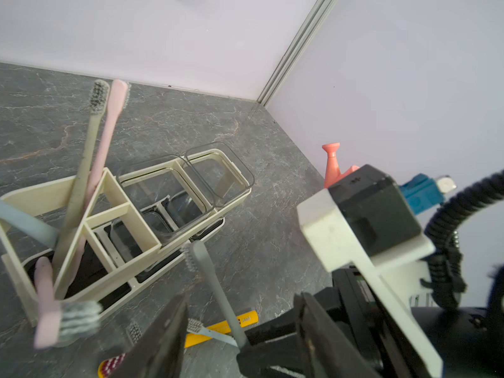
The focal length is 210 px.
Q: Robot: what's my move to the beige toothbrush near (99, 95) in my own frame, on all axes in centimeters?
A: left by 9.3, up by 7.5, forward by 9.1
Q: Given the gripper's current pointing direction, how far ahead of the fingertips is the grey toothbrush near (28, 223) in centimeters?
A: 5.2
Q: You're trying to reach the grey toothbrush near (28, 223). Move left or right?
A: left
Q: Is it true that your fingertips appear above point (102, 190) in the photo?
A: no
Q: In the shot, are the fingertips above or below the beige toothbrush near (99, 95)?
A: below
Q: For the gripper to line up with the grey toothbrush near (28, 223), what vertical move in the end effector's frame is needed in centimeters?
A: up by 0.4
